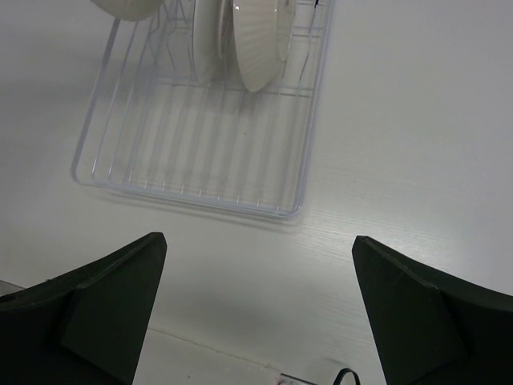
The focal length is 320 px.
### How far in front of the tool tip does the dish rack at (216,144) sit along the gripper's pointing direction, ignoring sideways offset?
31.3 centimeters

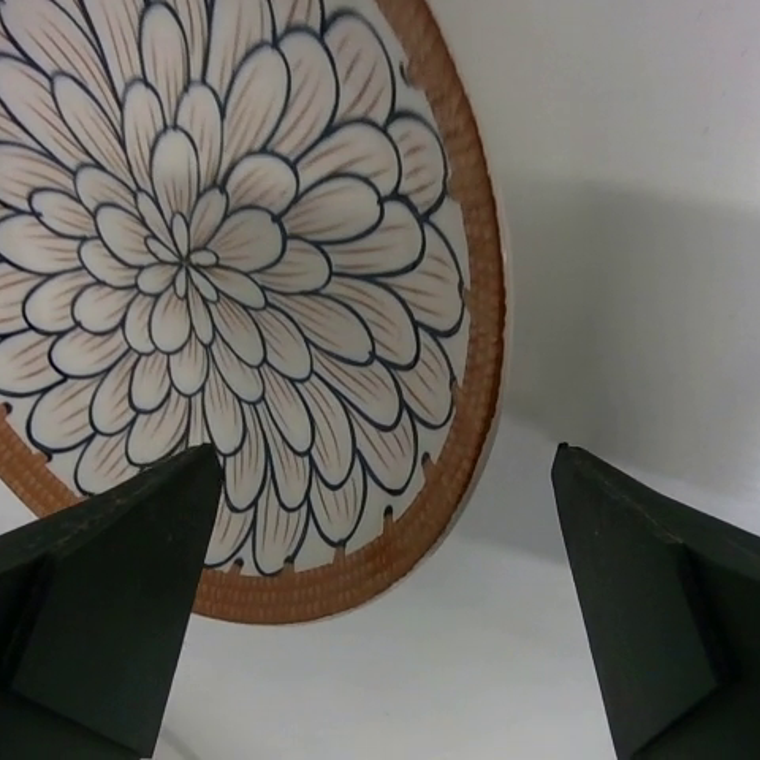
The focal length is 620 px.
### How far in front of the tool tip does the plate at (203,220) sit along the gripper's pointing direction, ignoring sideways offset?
5.9 centimeters

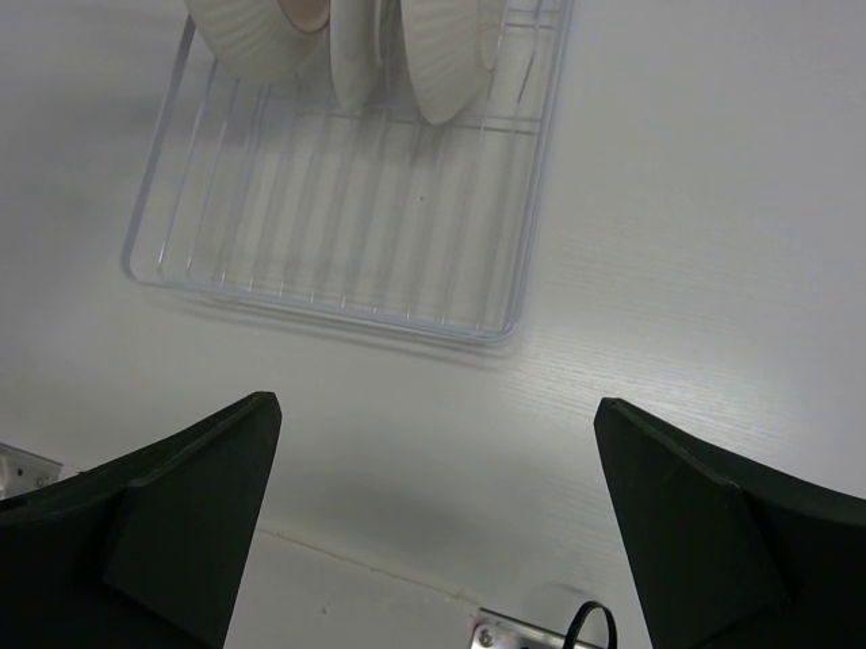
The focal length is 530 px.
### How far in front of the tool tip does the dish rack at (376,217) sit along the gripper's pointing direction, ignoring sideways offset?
32.2 centimeters

